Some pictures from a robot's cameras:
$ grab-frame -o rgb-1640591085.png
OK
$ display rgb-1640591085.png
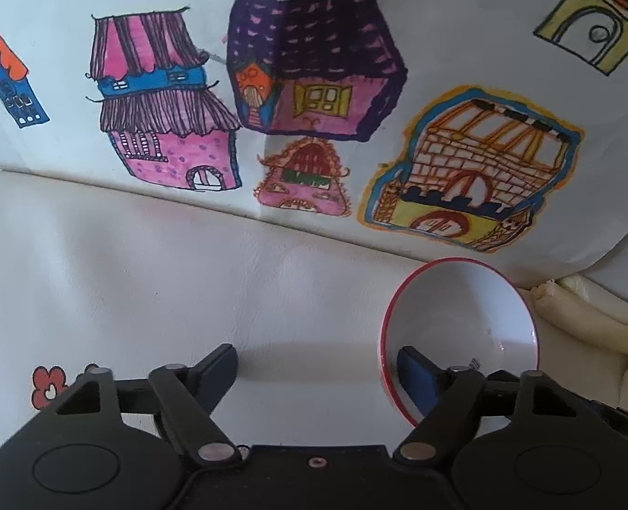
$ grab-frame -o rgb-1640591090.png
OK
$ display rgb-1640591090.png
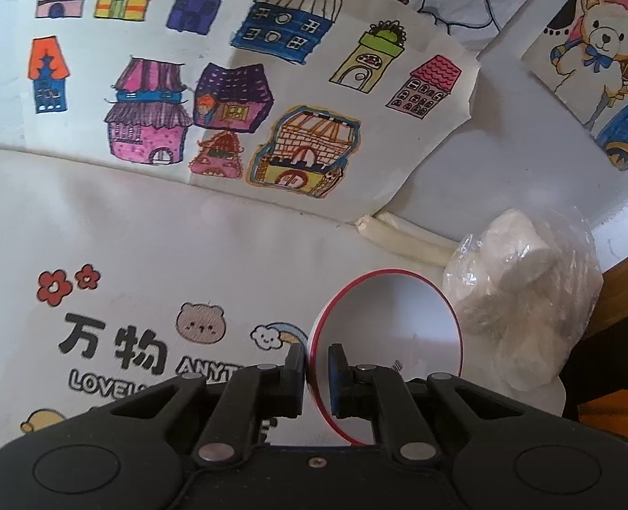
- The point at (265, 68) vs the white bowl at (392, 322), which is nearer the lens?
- The white bowl at (392, 322)
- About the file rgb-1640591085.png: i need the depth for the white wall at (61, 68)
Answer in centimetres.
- 10.9 cm
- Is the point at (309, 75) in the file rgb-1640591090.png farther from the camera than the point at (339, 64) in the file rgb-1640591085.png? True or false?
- True
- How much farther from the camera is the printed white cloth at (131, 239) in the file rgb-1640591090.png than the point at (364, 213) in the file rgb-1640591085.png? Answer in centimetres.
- 8.9 cm
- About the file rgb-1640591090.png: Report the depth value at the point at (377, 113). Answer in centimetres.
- 26.4 cm
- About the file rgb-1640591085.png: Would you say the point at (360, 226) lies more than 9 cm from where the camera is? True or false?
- True
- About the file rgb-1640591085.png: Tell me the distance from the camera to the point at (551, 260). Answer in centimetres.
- 16.6 cm
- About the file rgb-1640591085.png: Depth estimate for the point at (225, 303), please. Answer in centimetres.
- 17.6 cm
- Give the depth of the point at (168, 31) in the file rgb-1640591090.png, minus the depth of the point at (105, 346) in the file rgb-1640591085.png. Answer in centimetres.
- 3.1 cm
